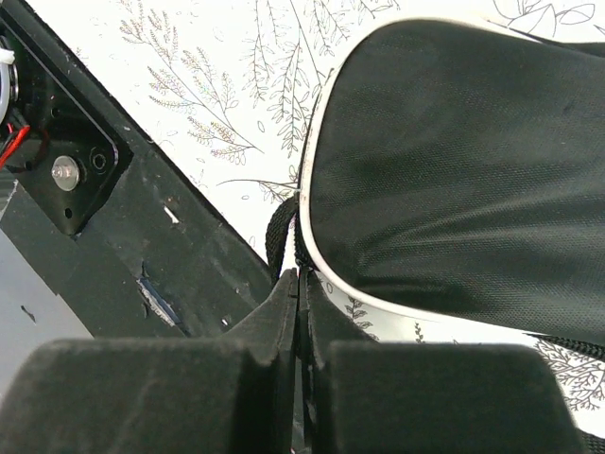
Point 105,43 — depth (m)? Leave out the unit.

0.192

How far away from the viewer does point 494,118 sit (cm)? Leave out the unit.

13.2

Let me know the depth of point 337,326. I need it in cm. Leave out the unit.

8.9

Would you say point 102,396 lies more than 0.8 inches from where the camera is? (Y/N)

Y

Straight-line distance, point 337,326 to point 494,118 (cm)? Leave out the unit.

9.7

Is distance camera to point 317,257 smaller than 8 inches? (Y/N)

Y

